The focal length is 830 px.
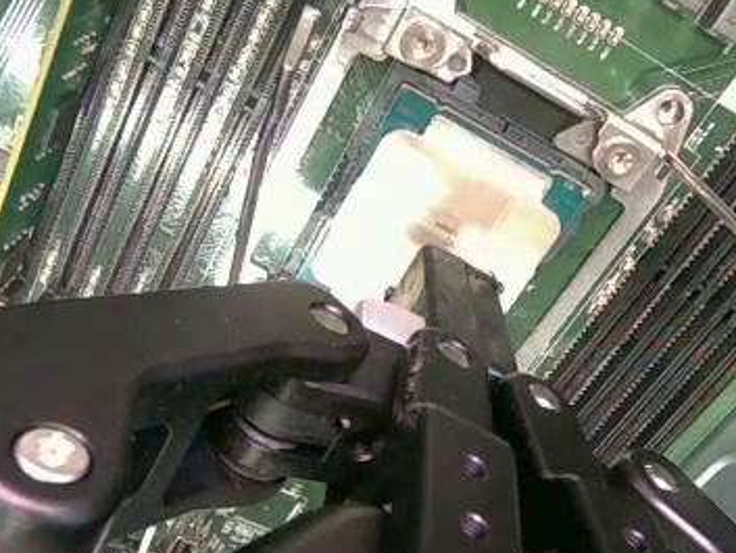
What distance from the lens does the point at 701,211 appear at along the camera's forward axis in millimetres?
176

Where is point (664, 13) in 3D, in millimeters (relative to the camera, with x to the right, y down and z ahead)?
(58, -51, 163)

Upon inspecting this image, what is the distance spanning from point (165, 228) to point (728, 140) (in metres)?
0.123

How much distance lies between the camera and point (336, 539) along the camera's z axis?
0.260ft

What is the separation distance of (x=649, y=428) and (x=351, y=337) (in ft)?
0.408

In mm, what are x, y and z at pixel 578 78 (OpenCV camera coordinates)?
(43, -40, 169)

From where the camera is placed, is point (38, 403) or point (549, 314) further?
point (549, 314)

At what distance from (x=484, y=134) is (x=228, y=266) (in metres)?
0.064

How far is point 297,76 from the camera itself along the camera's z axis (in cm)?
17.0

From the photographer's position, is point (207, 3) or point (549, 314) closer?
point (207, 3)

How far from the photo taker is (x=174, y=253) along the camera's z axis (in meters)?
0.188

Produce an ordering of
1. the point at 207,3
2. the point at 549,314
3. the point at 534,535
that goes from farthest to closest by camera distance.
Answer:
the point at 549,314 → the point at 207,3 → the point at 534,535

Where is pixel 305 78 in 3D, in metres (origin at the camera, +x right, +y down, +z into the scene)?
(-0.012, -0.040, 0.170)

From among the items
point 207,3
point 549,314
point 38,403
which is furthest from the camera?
point 549,314

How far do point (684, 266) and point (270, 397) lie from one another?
11.9 cm

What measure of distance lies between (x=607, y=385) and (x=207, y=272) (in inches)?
3.91

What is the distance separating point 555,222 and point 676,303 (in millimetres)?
37

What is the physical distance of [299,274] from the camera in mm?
187

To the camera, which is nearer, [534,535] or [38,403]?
[38,403]

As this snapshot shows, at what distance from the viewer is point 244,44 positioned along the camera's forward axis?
0.549 feet

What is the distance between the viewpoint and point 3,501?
62 millimetres

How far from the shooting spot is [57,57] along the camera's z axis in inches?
5.50

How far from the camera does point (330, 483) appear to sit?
0.112m
